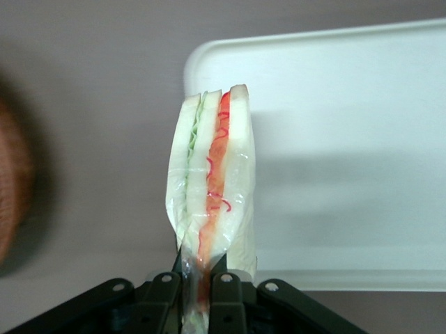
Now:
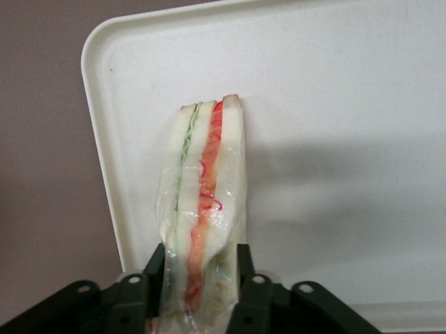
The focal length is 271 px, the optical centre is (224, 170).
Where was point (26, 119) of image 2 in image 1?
[134, 111]
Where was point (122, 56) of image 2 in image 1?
[216, 68]
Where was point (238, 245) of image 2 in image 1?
on the gripper
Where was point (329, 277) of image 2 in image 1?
[359, 246]
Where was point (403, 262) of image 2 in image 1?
[418, 236]
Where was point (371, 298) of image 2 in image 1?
[391, 264]
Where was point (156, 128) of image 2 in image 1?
hidden
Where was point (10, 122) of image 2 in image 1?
[121, 113]
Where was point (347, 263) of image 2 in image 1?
[374, 235]
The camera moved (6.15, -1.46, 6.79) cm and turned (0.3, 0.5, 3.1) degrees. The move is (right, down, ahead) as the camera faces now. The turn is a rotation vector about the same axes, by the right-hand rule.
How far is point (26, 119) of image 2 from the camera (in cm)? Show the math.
Same point in image 1: (134, 111)
Lens distortion: small
Without the rotation = (134, 111) rotated by (-0.3, -0.5, -3.1) degrees = (128, 117)
Disparity in x = 128 - 26 = 102 px
Pixels from centre = 128 - 224 = -96 px
Depth = (focal length · move right - pixels from centre · move ahead) / disparity = (271 · 6.15 - (-96) · 6.79) / 102 = (1666.65 - (-651.84)) / 102 = 2318.49 / 102 = 22.7 cm
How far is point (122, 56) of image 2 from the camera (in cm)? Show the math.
Same point in image 1: (216, 68)
Lens distortion: small
Without the rotation = (216, 68) rotated by (-0.3, -0.5, -3.1) degrees = (208, 70)
Disparity in x = 208 - 122 = 86 px
Pixels from centre = 208 - 224 = -16 px
Depth = (focal length · move right - pixels from centre · move ahead) / disparity = (271 · 6.15 - (-16) · 6.79) / 86 = (1666.65 - (-108.64)) / 86 = 1775.29 / 86 = 20.6 cm
